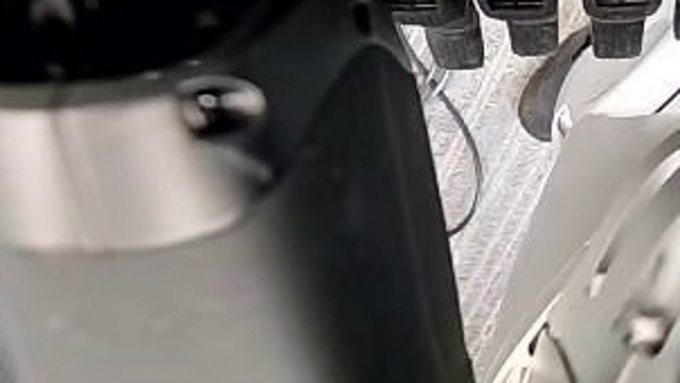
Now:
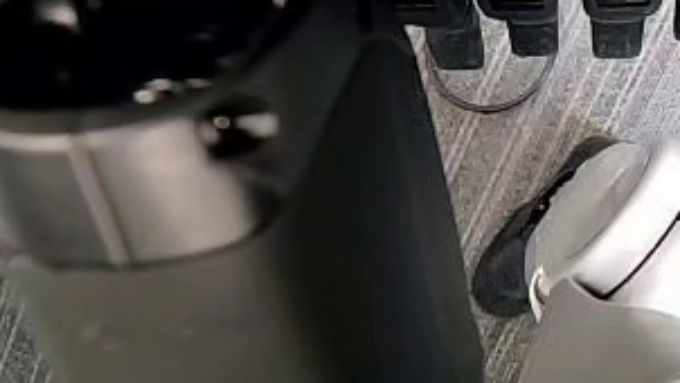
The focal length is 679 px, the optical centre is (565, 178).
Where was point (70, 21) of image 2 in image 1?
on the gripper
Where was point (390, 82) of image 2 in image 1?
on the gripper
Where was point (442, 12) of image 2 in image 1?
on the gripper
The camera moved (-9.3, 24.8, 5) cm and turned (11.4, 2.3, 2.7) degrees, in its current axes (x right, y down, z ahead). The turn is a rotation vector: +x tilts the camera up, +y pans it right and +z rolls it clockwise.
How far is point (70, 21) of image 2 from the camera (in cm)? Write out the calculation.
Same point in image 1: it moves with the camera, so can't triangulate
Estimated depth ≈ 4.9 cm
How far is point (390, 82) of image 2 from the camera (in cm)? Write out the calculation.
Same point in image 1: it moves with the camera, so can't triangulate
Estimated depth ≈ 6.2 cm
